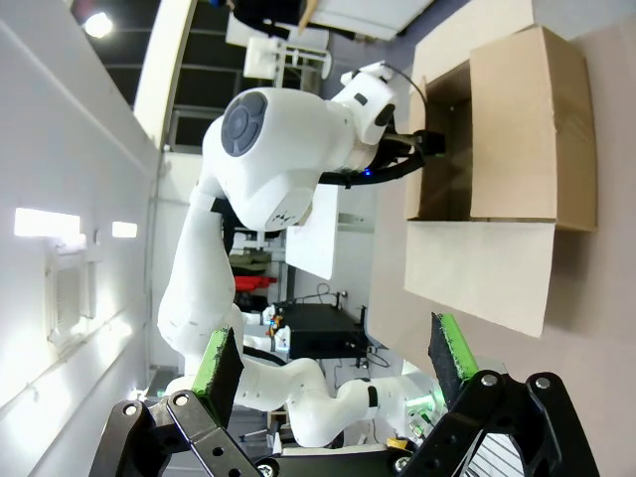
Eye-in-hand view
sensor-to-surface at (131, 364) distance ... 3.99 m.
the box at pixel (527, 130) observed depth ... 0.37 m.
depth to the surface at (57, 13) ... 1.49 m.
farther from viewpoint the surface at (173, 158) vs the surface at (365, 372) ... The surface at (173, 158).
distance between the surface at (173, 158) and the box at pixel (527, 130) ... 5.75 m.
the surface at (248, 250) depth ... 5.09 m.
